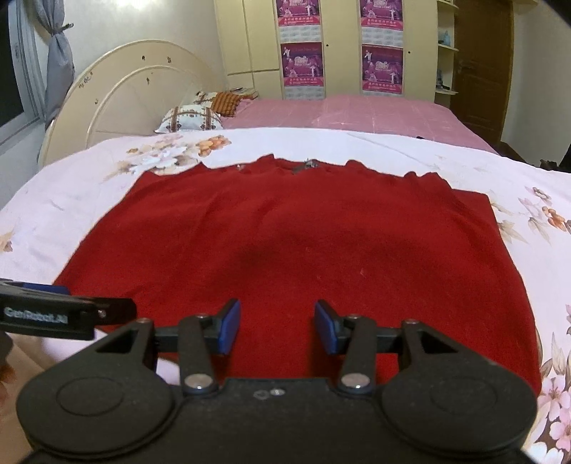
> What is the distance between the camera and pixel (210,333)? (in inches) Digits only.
3.8
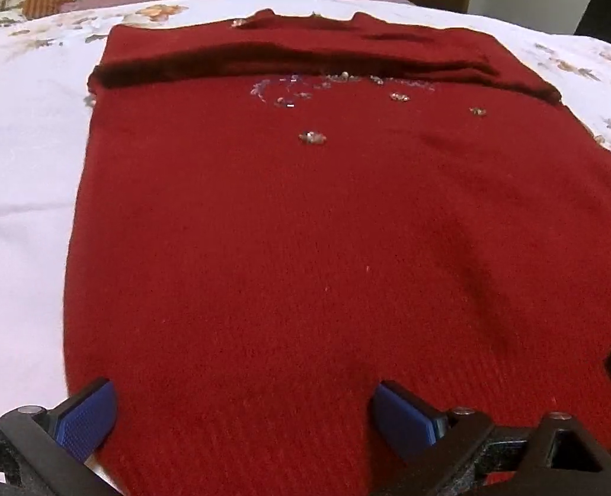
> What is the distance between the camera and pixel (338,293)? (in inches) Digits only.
7.0
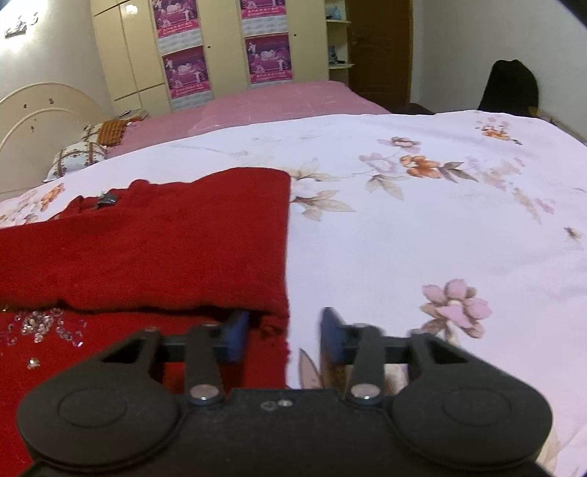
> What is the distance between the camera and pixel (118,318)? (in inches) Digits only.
6.2
